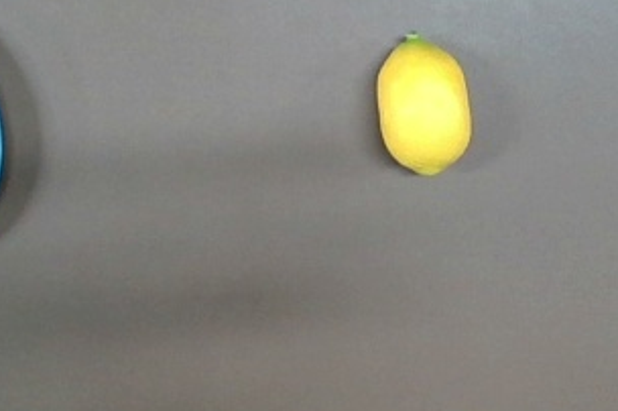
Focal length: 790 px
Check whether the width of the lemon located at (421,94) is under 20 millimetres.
no
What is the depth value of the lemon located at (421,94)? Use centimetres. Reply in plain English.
The z-distance from the camera to the lemon located at (421,94) is 49.9 centimetres.
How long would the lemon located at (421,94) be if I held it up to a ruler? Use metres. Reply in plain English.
The estimate for the length of the lemon located at (421,94) is 0.095 metres.
